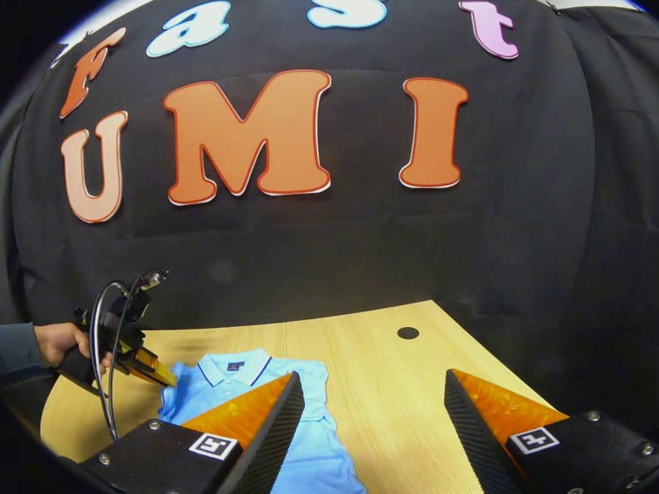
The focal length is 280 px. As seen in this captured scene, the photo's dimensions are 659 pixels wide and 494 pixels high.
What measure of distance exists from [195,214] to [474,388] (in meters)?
0.58

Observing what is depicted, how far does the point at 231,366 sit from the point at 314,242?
13.86 inches

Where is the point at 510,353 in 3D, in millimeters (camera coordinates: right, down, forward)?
(545, 372, 661)

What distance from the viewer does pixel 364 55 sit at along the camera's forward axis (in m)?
0.46

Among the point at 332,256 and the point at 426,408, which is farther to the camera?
the point at 332,256

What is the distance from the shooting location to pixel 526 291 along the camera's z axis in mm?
609

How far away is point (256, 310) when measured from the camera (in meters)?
0.66

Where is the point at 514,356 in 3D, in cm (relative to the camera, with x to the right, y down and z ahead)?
(55.7, 38.0, 65.0)

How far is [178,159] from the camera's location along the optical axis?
1.592ft

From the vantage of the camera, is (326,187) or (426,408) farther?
(326,187)

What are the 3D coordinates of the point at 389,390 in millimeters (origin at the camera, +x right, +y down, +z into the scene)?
(97, 285, 419)

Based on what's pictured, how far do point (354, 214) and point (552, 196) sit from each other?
51.0cm

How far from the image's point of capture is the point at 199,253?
575mm

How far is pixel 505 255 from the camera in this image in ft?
2.14

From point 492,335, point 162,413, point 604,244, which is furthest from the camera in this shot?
point 492,335

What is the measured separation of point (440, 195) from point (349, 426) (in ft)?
1.87

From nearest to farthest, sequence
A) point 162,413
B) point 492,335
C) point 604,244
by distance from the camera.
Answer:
point 162,413 → point 604,244 → point 492,335

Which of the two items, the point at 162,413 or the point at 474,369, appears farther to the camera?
the point at 474,369

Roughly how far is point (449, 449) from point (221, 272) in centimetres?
59.1

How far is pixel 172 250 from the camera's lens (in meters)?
0.56

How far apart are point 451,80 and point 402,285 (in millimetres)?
606

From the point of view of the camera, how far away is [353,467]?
25.7cm

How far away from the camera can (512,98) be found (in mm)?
519
